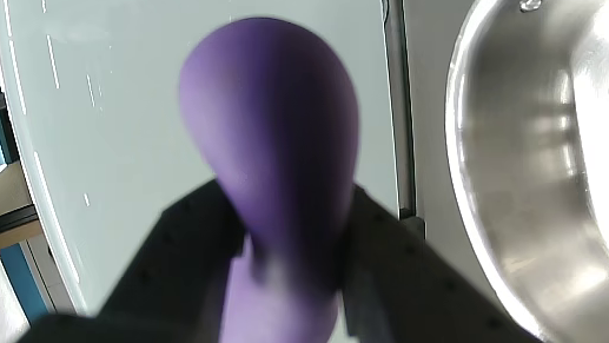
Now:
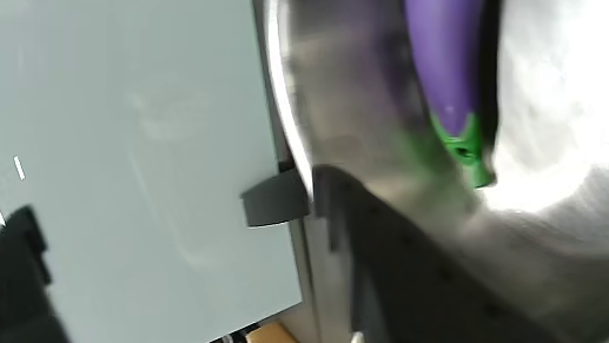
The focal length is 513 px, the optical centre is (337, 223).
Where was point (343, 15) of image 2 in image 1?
[505, 88]
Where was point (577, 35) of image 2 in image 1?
out of view
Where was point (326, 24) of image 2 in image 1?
[492, 95]
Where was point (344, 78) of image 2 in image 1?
[502, 143]
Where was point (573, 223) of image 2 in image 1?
out of view
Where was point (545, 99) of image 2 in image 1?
out of view
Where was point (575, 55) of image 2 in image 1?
out of view
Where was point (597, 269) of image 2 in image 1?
out of view
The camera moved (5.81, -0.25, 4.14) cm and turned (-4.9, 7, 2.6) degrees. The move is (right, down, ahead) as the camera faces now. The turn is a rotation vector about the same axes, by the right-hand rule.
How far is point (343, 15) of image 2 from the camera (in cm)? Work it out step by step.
In image 1: (505, 88)
Lens distortion: too large to triangulate
Estimated depth ≈ 24.3 cm
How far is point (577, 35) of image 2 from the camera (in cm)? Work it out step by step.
In image 1: out of view, so can't triangulate
Estimated depth ≈ 19.9 cm
